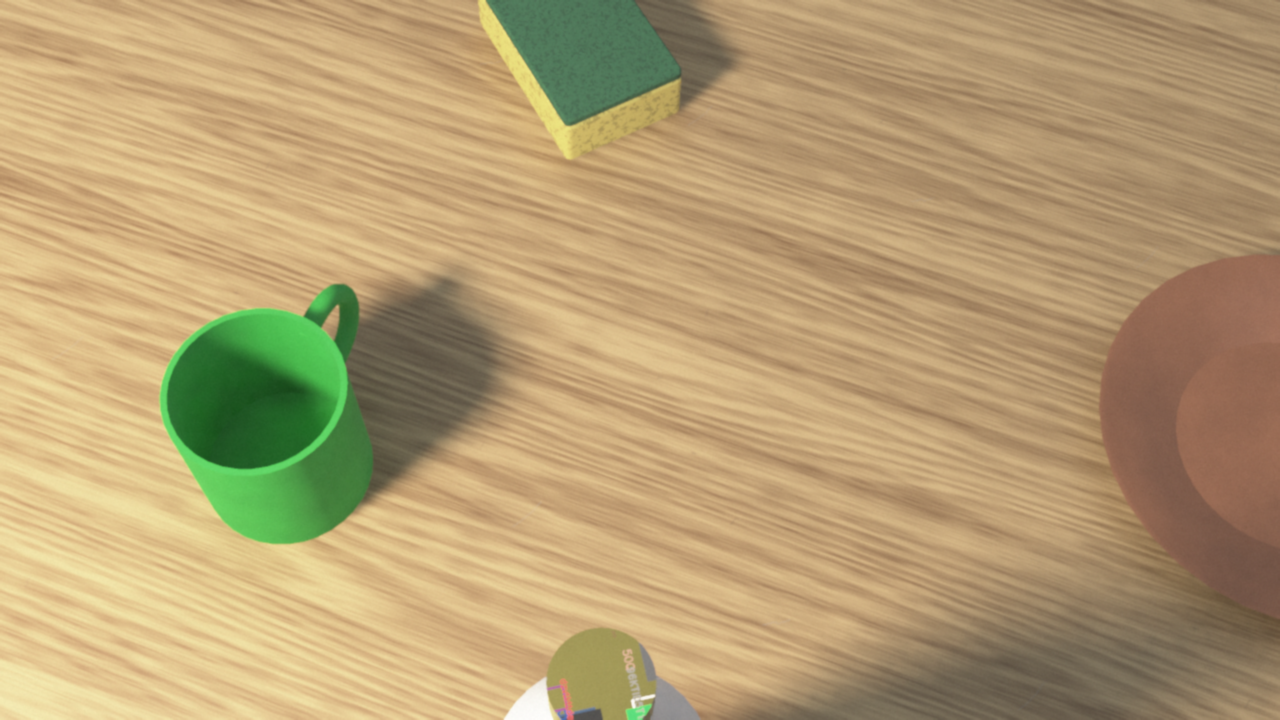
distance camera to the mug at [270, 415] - 784 mm
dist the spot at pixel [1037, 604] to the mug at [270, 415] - 387 mm
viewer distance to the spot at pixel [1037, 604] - 752 mm
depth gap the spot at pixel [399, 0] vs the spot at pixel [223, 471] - 227 mm
